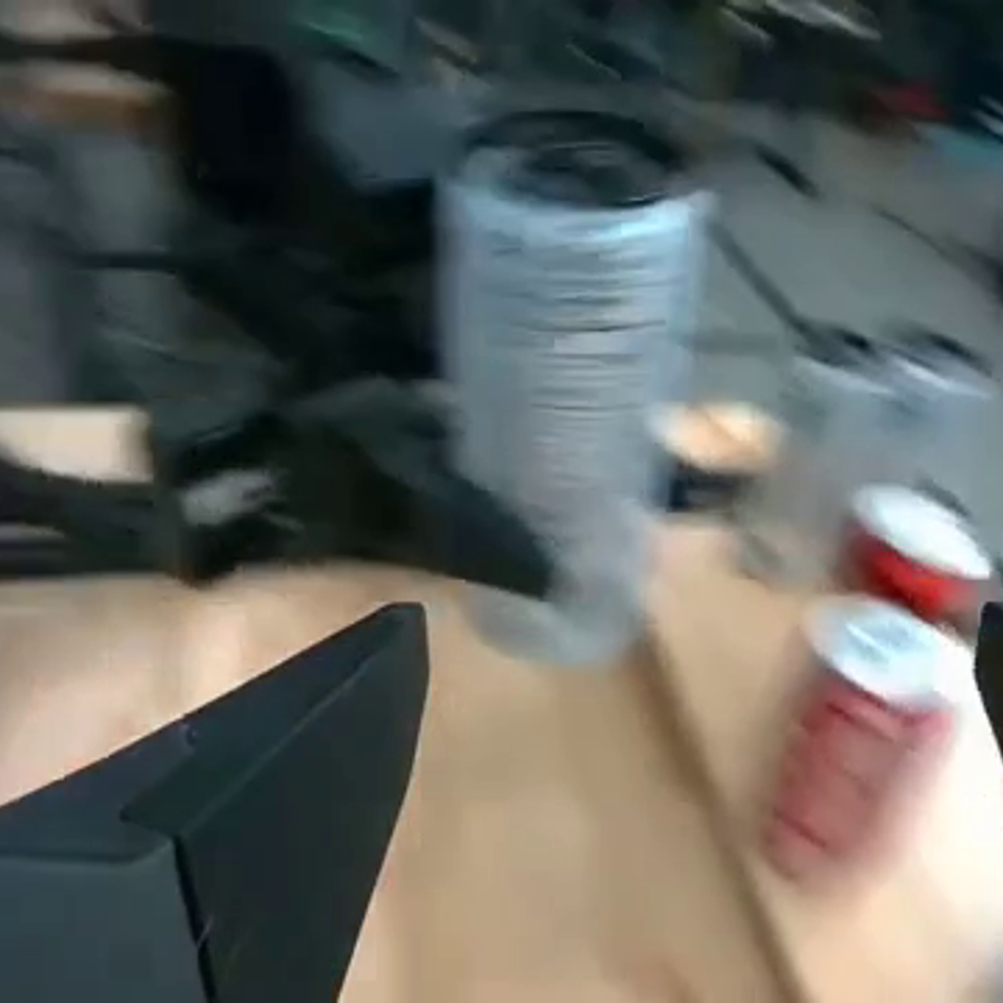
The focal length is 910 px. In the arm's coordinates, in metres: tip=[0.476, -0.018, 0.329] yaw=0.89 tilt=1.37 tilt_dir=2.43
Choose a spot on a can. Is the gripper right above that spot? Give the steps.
Can: at (887, 683)
Spot straight below the gripper: below the picture
Offset right in the picture ≈ 0.107 m
Offset up in the picture ≈ 0.169 m
Picture right, in the arm's axes = (cos(yaw), sin(yaw)) = (cos(0.89), sin(0.89)) = (0.629, 0.777)
Picture up, in the arm's axes = (-sin(yaw), cos(yaw)) = (-0.777, 0.629)
Move = offset right × picture right + offset up × picture up = 0.107 × (0.629, 0.777) + 0.169 × (-0.777, 0.629) = (-0.064, 0.189) m
New position = tip + move = (0.476, -0.018) + (-0.064, 0.189) = (0.412, 0.171) m
Distance to move = √((-0.064)² + 0.189²) = 0.200 m
Lined up (within 0.02 m)? 0.200 ≥ 0.02, so no
